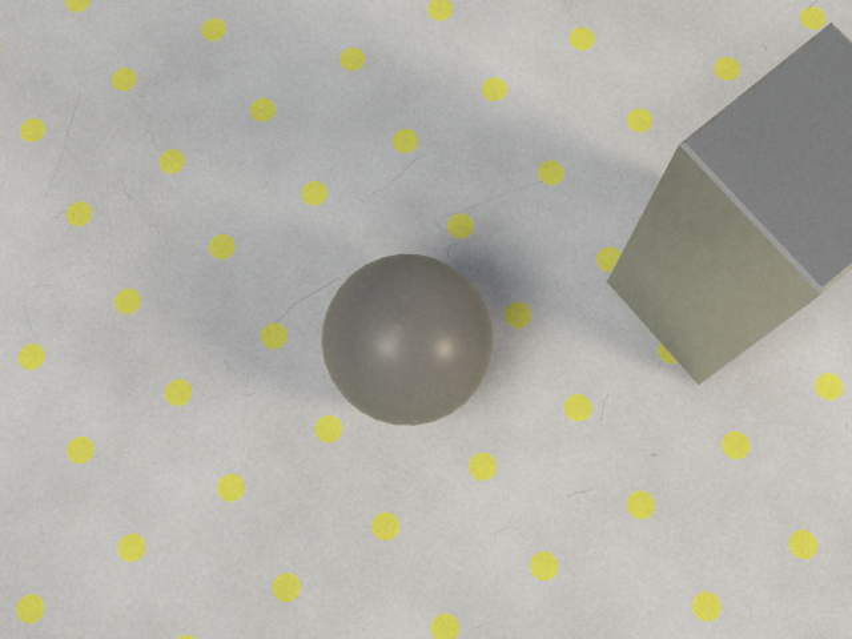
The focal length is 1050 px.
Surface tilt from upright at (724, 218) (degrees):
0°
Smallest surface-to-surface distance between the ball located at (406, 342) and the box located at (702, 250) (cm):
4 cm
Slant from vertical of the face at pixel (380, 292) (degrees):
65°
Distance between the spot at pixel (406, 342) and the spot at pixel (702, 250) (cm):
7 cm
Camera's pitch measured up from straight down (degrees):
13°
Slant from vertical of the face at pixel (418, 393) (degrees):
40°
